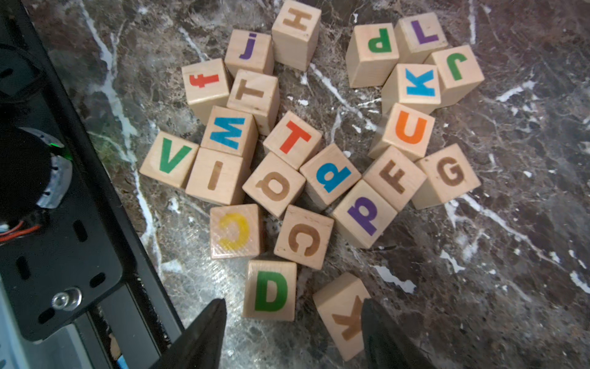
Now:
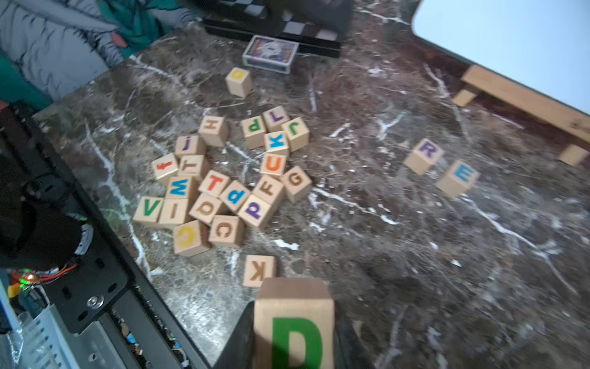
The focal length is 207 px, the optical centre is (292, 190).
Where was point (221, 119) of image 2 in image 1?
[317, 14]
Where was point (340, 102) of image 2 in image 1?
[523, 37]
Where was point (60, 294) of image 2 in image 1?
[12, 269]
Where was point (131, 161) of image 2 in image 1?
[145, 59]
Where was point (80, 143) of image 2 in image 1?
[63, 5]
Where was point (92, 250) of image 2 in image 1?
[68, 205]
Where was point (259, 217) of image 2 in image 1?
[373, 230]
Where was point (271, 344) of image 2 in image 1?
out of view
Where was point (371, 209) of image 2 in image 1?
[554, 256]
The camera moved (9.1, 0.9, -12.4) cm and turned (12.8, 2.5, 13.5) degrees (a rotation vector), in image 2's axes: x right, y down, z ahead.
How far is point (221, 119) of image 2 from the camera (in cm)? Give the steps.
Same point in image 1: (317, 14)
Lens distortion: small, but non-square pixels can throw off triangulation
Estimated depth ≈ 30.8 cm
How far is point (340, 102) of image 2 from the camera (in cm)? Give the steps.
Same point in image 1: (523, 37)
Lens distortion: small, but non-square pixels can throw off triangulation
Estimated depth ≈ 35.5 cm
